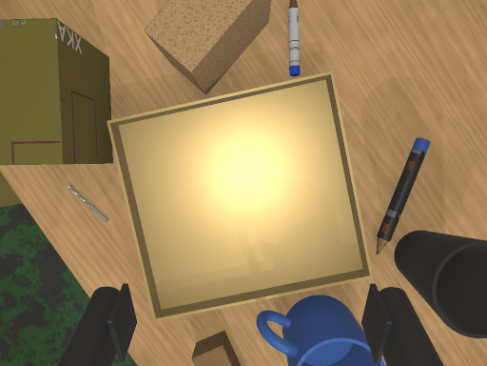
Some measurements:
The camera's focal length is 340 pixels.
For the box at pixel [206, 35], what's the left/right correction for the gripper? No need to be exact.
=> 3cm left
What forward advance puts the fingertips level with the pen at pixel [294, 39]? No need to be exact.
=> about 27cm
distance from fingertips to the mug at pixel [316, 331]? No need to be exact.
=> about 19cm
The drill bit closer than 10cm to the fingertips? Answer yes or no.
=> no
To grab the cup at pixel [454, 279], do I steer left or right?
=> right
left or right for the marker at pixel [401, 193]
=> right
